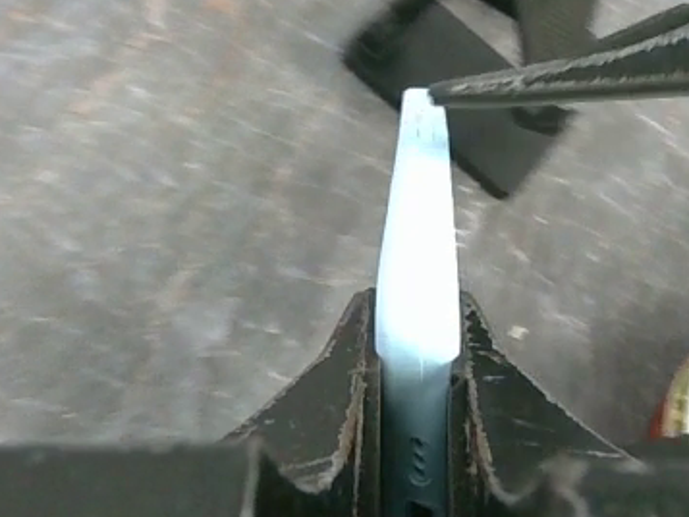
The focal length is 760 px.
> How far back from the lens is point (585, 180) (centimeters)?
39.4 centimetres
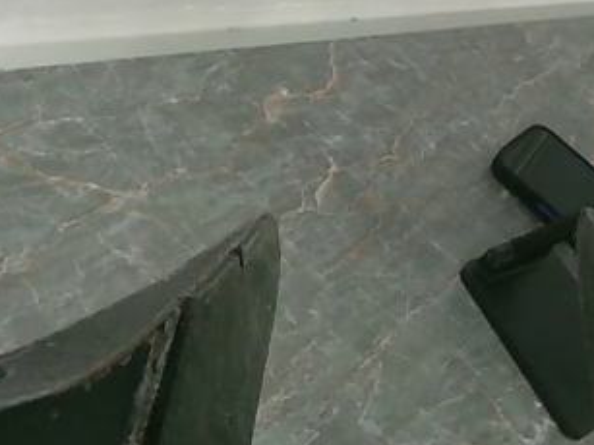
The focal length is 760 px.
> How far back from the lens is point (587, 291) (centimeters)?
13.4 centimetres
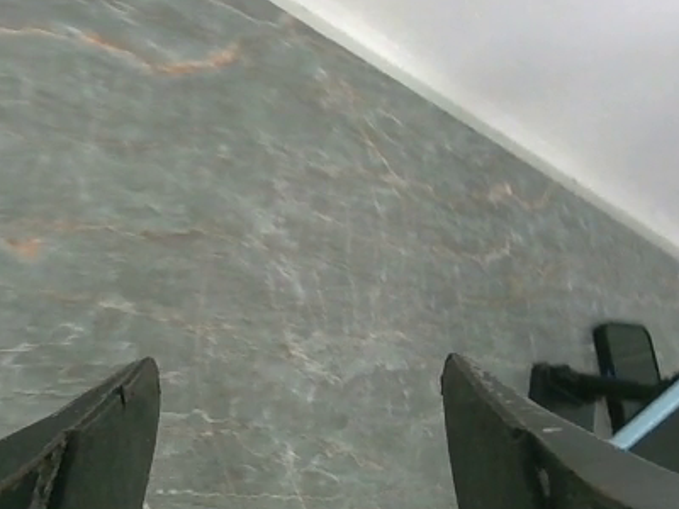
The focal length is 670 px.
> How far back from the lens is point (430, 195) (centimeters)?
54.9 centimetres
